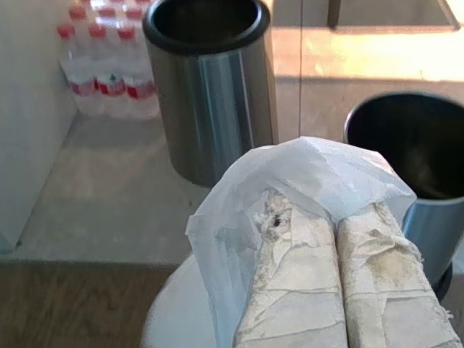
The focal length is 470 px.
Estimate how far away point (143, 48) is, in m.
0.952
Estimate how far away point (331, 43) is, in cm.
128.5
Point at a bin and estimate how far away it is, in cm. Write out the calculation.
Location: (206, 22)
Edges: (159, 96), (273, 72)
Size in pixels = sqrt((273 - 159)^2 + (96 - 72)^2) = 116 px
Actual size: about 20.6 cm
Depth = focal length * actual size / size in pixels = 470 * 20.6 / 116 = 83.5 cm
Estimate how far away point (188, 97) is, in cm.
78.9
